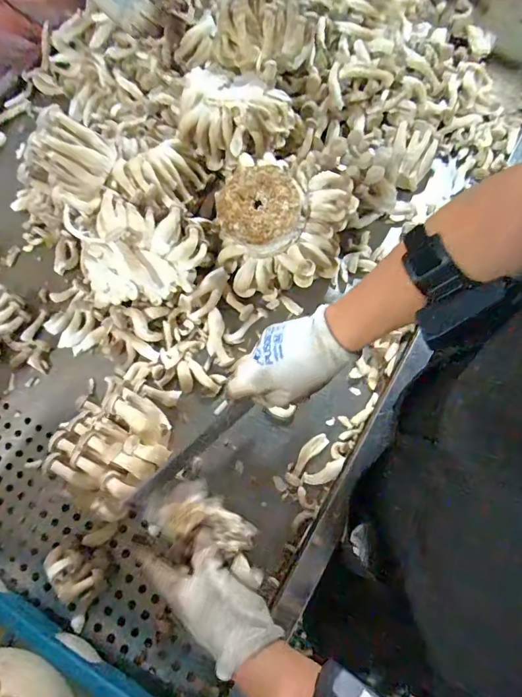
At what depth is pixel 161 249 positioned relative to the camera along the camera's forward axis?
56.1cm

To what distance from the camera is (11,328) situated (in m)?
0.641

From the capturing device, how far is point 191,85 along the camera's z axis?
66.1 centimetres

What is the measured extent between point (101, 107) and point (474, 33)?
2.381ft

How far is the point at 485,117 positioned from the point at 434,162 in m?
0.131

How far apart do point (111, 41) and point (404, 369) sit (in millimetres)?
806

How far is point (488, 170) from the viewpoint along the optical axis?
29.14 inches

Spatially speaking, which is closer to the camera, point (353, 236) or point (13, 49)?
point (353, 236)

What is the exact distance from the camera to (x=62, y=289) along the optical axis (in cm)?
68.4

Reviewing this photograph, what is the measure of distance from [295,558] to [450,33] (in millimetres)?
980

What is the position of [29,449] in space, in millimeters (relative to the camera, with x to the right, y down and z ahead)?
(-317, 138, 599)

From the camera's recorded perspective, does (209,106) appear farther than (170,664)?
Yes

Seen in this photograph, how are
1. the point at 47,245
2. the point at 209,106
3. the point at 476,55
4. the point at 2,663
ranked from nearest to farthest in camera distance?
the point at 2,663 < the point at 209,106 < the point at 47,245 < the point at 476,55

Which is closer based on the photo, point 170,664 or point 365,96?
point 170,664

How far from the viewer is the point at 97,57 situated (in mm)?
799

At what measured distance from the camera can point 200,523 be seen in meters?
0.452

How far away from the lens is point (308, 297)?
2.152 feet

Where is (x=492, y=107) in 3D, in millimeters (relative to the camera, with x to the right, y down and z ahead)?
(418, -436, 793)

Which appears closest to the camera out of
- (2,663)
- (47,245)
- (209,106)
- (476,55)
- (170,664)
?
(2,663)

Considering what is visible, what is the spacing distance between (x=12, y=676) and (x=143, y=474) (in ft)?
0.623

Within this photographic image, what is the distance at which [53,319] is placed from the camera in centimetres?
64.1

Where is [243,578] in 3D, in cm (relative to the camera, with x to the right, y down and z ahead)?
(-1.8, 23.9, 45.6)

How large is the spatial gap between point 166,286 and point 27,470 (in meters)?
0.309
